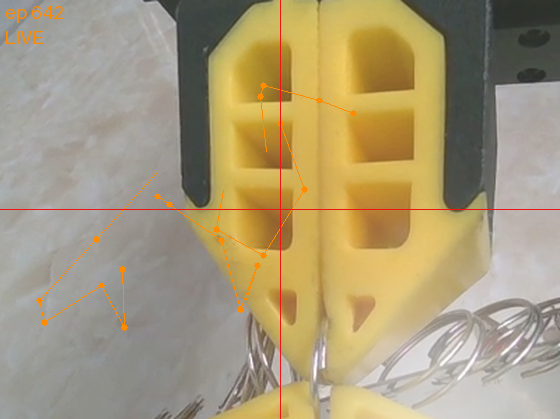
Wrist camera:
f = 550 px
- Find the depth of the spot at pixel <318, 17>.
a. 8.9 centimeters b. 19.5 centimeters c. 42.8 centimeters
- a.
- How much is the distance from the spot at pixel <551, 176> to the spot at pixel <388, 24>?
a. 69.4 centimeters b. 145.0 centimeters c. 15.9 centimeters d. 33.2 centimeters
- d.
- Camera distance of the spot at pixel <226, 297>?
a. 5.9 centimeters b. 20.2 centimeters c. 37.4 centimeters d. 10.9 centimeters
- c.
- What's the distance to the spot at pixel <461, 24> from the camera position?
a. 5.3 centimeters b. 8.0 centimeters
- b.
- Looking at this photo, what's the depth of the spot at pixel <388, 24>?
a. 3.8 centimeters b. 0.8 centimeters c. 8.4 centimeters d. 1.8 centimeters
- c.
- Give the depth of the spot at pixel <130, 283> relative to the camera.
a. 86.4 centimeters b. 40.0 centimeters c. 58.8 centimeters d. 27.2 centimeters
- b.
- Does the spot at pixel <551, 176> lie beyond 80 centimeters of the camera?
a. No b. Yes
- a.
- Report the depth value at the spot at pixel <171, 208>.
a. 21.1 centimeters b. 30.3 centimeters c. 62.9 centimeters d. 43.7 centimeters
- d.
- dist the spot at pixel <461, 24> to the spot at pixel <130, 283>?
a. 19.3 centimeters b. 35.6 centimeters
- b.
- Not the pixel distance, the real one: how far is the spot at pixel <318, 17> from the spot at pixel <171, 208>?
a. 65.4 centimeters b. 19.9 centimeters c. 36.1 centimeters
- c.
